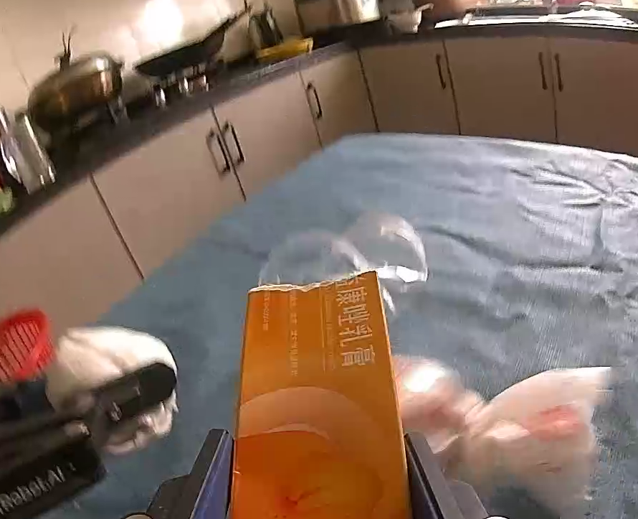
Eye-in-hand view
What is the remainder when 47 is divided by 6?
The remainder is 5, because 6 times 7 is 42.
What's the distance to the point at (131,36) from the camera position?
140.6 cm.
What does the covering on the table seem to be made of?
It seems to be made of blue fabric.
Between the crumpled white plastic bag at (521,433) and the point at (3,245), what's closest to the camera?
The crumpled white plastic bag at (521,433).
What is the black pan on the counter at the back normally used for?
Frying or cooking food
Checking: how far is the orange carton at (320,448) from my camera right now?
10.6 cm.
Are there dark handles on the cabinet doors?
Yes, the cabinet doors have dark handles.
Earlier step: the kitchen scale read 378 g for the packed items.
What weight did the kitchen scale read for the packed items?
378 g
